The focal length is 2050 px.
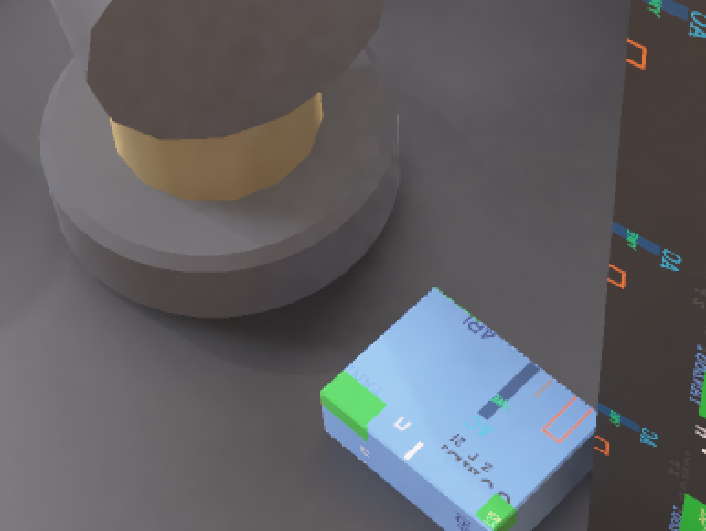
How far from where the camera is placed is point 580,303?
2.255 feet

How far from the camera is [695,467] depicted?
1.767 ft

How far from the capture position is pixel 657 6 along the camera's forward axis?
1.337ft

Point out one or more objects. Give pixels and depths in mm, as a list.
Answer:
- box (461, 425): 635 mm

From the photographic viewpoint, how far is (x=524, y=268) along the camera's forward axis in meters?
0.70

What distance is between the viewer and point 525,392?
640mm

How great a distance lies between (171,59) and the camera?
58.6 cm
